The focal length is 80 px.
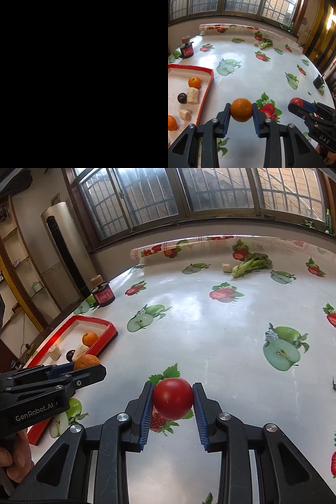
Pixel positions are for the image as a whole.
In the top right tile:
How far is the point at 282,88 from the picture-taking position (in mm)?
265

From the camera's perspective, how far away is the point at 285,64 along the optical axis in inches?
15.05

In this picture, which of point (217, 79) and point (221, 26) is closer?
point (217, 79)

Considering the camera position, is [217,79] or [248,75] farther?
[248,75]

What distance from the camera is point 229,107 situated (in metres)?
0.106

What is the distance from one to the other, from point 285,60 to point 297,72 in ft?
0.333

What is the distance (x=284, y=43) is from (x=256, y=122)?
668 millimetres

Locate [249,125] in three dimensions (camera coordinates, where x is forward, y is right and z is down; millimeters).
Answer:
(162, -4, 94)

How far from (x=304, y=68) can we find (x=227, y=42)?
51.7 centimetres

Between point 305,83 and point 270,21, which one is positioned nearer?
point 305,83

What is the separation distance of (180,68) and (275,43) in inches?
24.22

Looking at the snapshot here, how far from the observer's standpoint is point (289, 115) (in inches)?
8.09

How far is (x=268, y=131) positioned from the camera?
0.222 feet

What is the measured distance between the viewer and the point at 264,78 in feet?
0.886

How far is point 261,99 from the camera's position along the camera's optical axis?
0.215 metres

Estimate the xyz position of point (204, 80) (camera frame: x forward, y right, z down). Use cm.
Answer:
(19.8, -13.6, -1.2)

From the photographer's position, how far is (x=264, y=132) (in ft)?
0.222
